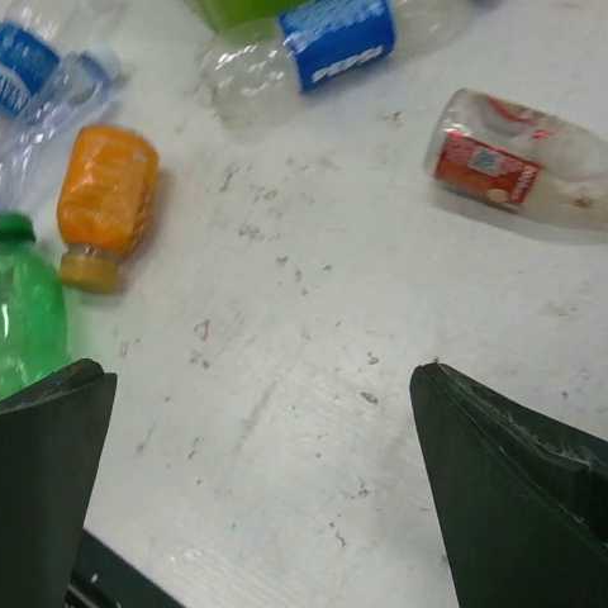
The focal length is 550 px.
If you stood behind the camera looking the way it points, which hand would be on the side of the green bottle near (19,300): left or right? left
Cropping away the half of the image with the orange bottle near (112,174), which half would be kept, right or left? right
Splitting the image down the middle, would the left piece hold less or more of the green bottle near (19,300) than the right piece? more
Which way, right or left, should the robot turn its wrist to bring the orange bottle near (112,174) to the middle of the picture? left
